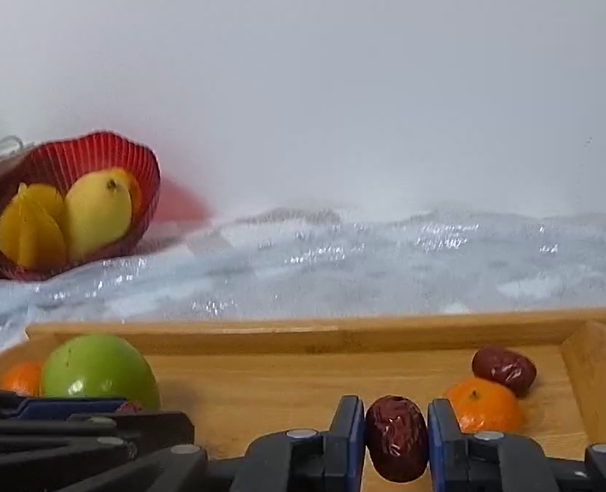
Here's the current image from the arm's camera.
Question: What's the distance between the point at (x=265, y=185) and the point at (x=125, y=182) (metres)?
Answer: 0.185

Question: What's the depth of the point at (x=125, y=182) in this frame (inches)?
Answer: 20.8

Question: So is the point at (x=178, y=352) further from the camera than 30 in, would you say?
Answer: No.

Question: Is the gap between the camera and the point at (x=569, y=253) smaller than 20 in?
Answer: Yes.

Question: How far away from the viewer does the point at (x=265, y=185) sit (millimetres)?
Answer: 654

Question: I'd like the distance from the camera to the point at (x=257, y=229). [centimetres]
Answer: 57.4

